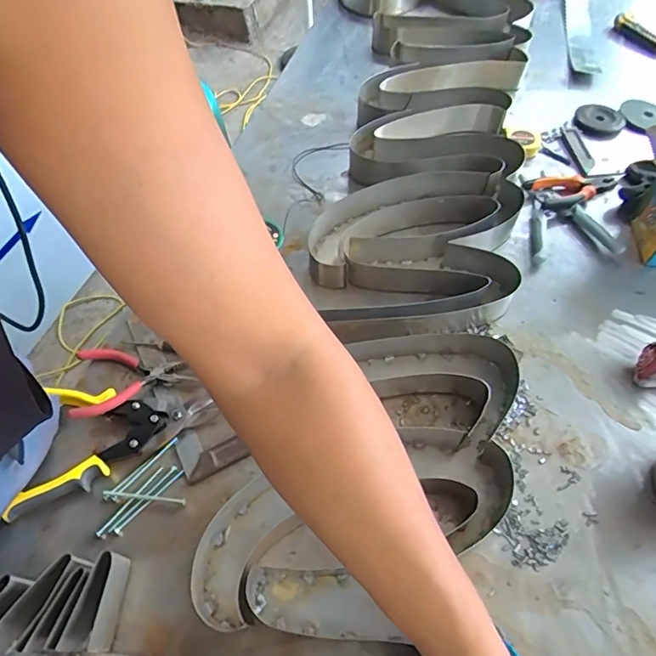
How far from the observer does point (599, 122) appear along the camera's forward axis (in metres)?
0.912

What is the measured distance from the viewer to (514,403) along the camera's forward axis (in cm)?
59.1

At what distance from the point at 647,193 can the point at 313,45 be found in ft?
2.406

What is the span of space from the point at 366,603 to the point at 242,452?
19.9cm

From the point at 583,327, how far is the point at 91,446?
62.8 centimetres

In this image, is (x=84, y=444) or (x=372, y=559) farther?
(x=84, y=444)

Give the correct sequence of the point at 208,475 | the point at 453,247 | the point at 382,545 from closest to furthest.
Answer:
the point at 382,545 < the point at 208,475 < the point at 453,247

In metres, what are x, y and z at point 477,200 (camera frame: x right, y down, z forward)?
(0.222, -0.189, 0.731)

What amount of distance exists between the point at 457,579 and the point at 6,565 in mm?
452

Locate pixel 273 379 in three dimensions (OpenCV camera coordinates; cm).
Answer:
(-3.2, 3.0, 28.9)

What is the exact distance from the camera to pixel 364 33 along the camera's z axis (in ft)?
3.402

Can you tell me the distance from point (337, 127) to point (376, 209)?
21.2 centimetres

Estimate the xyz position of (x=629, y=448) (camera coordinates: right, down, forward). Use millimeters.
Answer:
(344, 137, 565)

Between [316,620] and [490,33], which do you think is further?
[490,33]

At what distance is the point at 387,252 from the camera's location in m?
0.688

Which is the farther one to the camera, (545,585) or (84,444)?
(84,444)

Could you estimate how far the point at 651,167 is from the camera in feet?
2.449

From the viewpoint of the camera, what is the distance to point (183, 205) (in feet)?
0.714

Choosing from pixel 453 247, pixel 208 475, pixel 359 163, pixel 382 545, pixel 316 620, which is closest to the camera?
pixel 382 545

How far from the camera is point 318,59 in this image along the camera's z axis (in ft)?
3.395

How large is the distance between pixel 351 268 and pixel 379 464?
39.6 cm

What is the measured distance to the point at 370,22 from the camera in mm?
1031

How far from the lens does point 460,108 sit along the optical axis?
0.851 m
